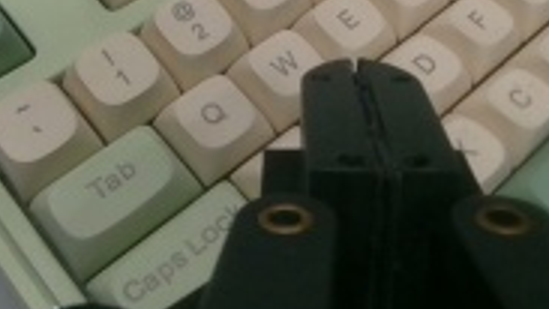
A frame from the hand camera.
- Tell me which of the point at (16, 31) and the point at (226, 274) is more distant from the lens.
- The point at (16, 31)
- Give the depth of the point at (157, 211) relative to the camera.
- Approximately 0.123 metres
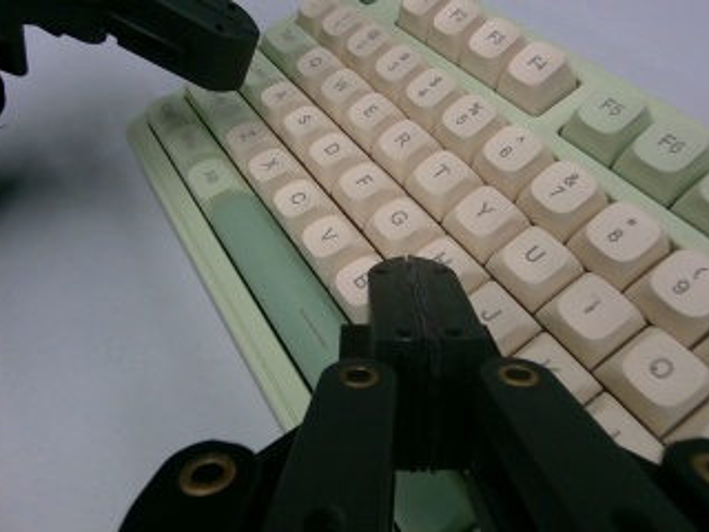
- Tell me which of the point at (353, 180) and the point at (659, 41) is more distant from the lens.
- The point at (659, 41)
- Give the depth of the point at (453, 346) relative to the camera.
- Approximately 0.071 metres
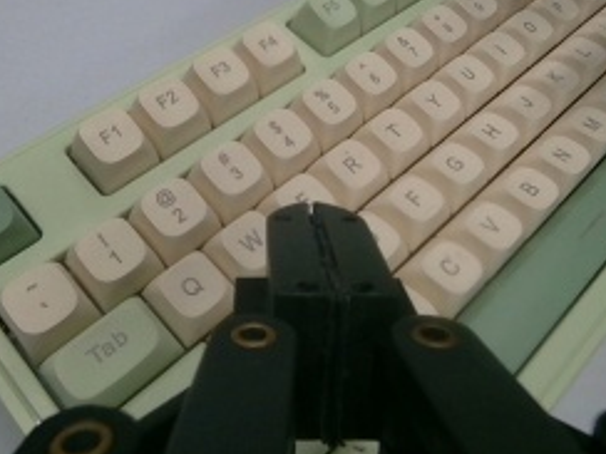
- Tell me which of the point at (348, 254) and the point at (480, 251) is more distant from the lens.
- The point at (480, 251)
- Give the depth of the point at (321, 135) relative to the camera.
- Approximately 0.156 metres
